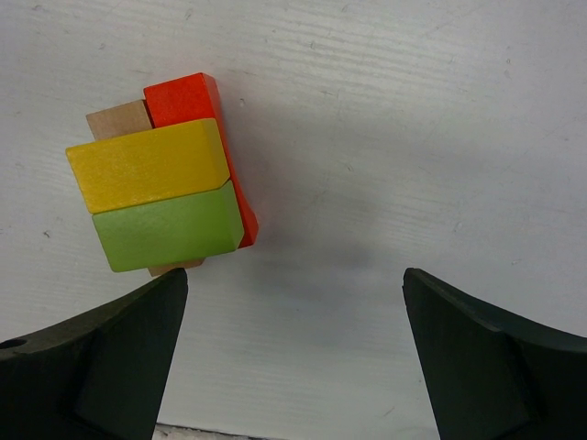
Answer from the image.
extra depth of pixel (316, 15) over the wood block tower near (165, 180): 2.6 cm.
pixel (174, 252) camera depth: 13.5 cm.
pixel (243, 319) observed depth: 19.7 cm.
depth reading for pixel (280, 77): 16.1 cm.
estimated depth of pixel (515, 358): 7.3 cm.
nearer to lens (pixel (522, 49) / pixel (255, 389)): Pixel (522, 49).
